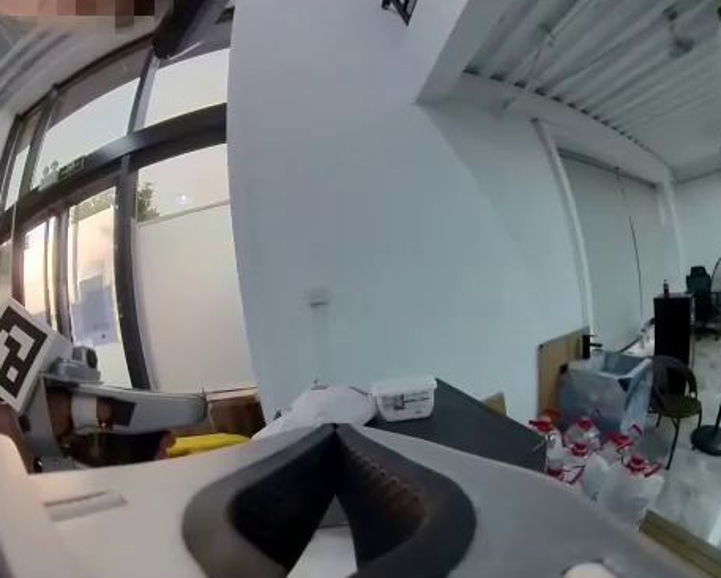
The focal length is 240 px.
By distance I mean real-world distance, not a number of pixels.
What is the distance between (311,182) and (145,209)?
126.4cm

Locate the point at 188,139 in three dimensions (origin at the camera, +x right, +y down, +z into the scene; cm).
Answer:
(-118.3, -108.8, 130.5)

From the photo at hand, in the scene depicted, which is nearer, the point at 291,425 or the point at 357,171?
the point at 291,425

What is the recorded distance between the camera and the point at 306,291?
3.688 feet

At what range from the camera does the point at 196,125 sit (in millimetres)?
1266

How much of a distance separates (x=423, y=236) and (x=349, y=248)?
1.322 ft

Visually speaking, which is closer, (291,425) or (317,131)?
(291,425)

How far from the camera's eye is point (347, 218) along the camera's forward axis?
1188mm

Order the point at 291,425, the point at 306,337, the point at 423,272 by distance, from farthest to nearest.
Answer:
1. the point at 423,272
2. the point at 306,337
3. the point at 291,425

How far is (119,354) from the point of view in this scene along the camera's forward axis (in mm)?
1117

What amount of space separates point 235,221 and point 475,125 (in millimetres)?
1643

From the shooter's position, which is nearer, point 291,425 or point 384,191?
point 291,425

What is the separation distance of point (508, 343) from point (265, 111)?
6.483 feet

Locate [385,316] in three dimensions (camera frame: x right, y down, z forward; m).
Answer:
(0.126, 0.136, 1.180)

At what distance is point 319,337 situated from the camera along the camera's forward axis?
1.117 m

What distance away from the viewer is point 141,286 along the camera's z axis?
1236 mm

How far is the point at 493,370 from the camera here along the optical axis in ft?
4.182

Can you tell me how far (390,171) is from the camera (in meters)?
1.252

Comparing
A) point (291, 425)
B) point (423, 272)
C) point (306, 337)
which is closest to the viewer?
point (291, 425)

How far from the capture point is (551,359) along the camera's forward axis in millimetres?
1341

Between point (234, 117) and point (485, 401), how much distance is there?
222.3 cm

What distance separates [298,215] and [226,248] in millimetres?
583

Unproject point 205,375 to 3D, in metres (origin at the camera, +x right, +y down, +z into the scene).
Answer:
(-1.000, 0.553, 1.304)
